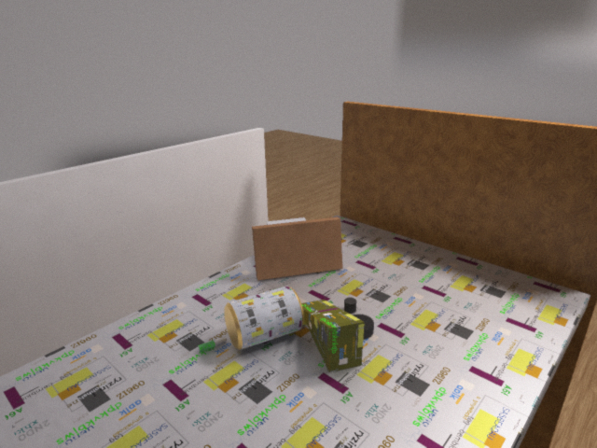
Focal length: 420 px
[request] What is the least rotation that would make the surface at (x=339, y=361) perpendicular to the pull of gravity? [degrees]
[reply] 90
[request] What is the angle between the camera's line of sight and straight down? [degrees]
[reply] 66
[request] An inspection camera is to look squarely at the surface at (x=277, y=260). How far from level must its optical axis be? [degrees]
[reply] 12
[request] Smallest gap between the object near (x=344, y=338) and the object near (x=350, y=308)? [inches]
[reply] 1
